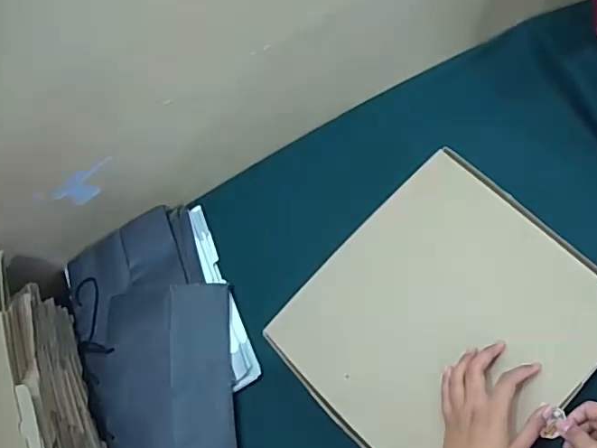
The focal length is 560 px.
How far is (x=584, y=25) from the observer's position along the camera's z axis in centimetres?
72.7

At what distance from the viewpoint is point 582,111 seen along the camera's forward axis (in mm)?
667

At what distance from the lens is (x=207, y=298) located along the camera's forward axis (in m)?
0.79

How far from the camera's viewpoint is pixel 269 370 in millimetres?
730

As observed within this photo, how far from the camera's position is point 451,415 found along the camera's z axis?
50.7 cm
